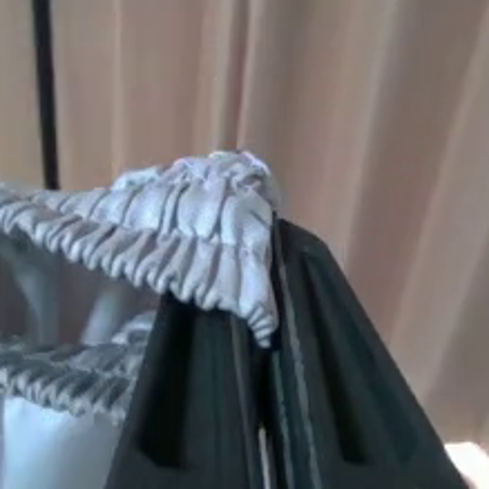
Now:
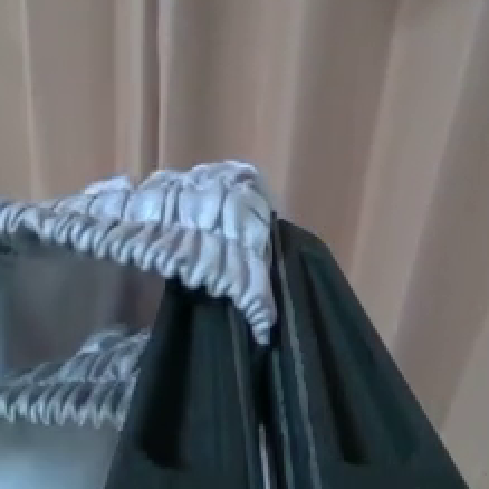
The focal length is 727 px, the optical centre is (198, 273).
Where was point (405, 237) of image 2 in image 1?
[485, 197]
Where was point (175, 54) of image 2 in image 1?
out of view
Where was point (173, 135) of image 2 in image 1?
[258, 80]
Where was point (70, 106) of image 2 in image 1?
[157, 46]
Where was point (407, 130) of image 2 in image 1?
out of view
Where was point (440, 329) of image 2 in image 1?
out of view
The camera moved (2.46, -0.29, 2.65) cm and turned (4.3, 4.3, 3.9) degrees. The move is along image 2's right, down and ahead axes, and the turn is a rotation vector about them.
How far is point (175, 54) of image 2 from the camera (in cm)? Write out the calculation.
Match in image 1: out of view, so can't triangulate
Depth ≈ 89.5 cm
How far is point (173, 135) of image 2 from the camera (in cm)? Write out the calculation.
Match in image 1: (258, 80)
Lens distortion: small
Without the rotation = (258, 80) rotated by (-4.3, -4.3, -3.9) degrees = (192, 136)
Disparity in x = 192 - 173 = 19 px
Pixels from centre = 192 - 198 = -6 px
Depth = (focal length · move right - pixels from centre · move ahead) / disparity = (727 · 2.46 - (-6) · 2.65) / 19 = (1788.42 - (-15.9)) / 19 = 1804.32 / 19 = 95.0 cm
